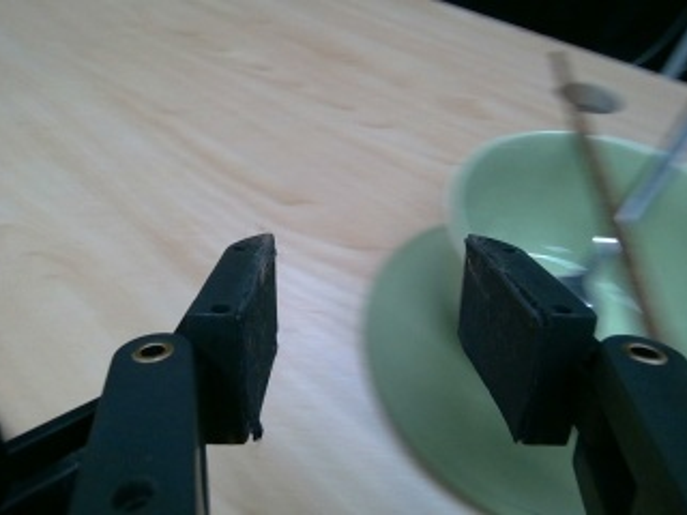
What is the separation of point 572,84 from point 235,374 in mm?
412

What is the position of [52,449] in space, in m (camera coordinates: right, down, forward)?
(-0.039, 0.026, 0.061)

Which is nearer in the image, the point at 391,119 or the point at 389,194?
the point at 389,194

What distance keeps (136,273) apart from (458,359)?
157 millimetres

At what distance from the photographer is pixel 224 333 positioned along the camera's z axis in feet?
0.233

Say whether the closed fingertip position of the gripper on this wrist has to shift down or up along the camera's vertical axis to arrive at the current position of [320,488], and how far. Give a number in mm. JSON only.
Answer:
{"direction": "down", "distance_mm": 76}

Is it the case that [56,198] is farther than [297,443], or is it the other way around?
[56,198]

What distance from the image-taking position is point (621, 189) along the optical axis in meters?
0.211

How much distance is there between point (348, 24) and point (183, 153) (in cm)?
24.1

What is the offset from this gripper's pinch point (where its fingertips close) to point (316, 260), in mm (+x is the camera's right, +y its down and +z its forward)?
(-20, -5, 127)

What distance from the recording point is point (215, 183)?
276 millimetres

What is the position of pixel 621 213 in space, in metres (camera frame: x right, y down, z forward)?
(0.117, -0.019, 0.199)

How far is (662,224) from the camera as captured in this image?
205mm

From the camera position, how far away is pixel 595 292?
0.218 m

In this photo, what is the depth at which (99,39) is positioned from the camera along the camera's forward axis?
15.51 inches

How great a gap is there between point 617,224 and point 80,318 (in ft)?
0.782

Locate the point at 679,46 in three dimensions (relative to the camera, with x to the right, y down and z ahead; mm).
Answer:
(1040, -656, 1461)

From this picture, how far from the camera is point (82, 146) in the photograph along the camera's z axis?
0.292m

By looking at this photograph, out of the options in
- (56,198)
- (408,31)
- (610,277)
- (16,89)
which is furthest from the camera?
(408,31)

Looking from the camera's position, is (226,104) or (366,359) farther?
(226,104)

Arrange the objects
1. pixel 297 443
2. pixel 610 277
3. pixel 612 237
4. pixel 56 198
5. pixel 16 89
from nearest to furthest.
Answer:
pixel 297 443, pixel 612 237, pixel 610 277, pixel 56 198, pixel 16 89

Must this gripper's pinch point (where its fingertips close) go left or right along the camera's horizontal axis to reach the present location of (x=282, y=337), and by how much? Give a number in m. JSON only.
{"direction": "left", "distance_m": 0.033}

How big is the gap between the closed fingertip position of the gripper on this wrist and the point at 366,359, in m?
0.094

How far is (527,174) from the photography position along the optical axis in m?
0.211

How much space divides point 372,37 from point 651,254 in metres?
0.316

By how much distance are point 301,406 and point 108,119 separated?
247 millimetres

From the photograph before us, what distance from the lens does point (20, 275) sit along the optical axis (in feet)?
0.725
